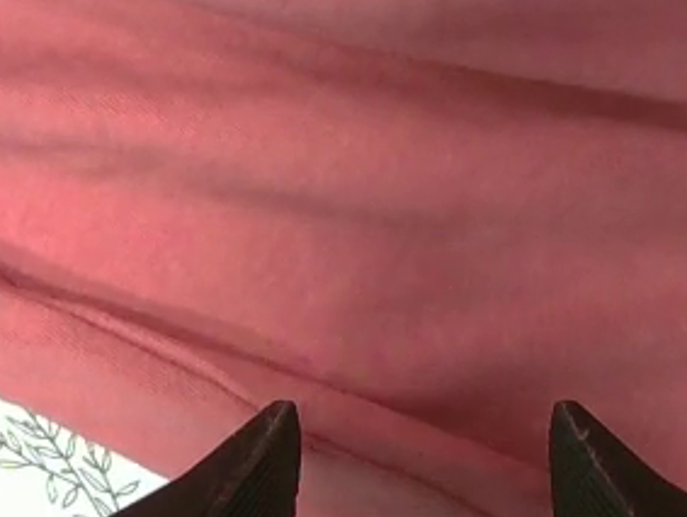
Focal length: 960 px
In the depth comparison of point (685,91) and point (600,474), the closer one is point (600,474).
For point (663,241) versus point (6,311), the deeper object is point (6,311).
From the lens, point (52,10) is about 17 centimeters away.
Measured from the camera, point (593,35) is 14 centimeters away.
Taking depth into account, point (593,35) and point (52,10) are 9 centimeters apart.
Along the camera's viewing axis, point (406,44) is 14 centimeters out.
